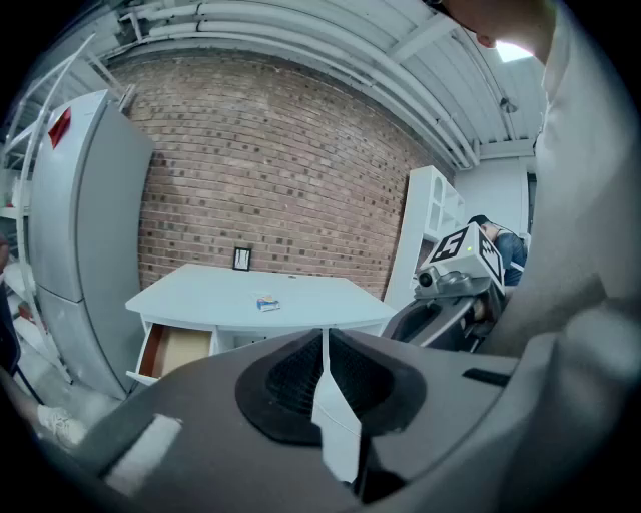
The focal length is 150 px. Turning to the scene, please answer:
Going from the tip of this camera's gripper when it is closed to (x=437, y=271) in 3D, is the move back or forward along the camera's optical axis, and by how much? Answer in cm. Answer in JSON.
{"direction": "forward", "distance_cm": 5.0}

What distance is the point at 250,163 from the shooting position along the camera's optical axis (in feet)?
2.83

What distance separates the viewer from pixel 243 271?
957 mm

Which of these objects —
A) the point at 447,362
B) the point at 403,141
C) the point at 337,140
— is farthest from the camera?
the point at 403,141

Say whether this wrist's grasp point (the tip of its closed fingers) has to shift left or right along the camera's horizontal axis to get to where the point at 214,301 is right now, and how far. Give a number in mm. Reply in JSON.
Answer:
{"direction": "left", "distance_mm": 452}

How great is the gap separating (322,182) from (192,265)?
1.09 m

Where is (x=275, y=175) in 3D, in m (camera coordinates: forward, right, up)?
(0.947, -0.322, 0.557)

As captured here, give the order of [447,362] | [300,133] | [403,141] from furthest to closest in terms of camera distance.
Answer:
[403,141], [300,133], [447,362]

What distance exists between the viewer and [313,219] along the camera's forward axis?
1.12 metres

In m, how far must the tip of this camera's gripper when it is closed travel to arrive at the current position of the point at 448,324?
0.10

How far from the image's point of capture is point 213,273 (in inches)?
31.53

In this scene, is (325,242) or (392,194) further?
(392,194)

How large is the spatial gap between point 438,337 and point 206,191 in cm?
119.5

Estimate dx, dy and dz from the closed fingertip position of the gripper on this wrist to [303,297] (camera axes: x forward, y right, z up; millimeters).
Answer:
(665, -107, -159)

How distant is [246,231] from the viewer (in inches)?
37.52

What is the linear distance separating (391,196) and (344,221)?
611 millimetres

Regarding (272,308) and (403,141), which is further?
(403,141)

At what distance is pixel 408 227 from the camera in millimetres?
1365

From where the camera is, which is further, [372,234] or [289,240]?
[372,234]

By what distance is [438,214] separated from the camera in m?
1.28

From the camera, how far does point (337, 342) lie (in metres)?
0.10

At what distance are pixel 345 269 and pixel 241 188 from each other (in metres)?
1.02

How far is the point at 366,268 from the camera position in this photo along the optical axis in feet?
4.67

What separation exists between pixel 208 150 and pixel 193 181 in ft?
0.75

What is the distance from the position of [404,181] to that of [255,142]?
1.45 metres

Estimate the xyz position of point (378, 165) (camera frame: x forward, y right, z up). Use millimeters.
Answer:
(1249, 516, 851)

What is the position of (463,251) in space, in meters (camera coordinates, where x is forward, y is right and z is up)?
(0.131, 0.153, 0.005)
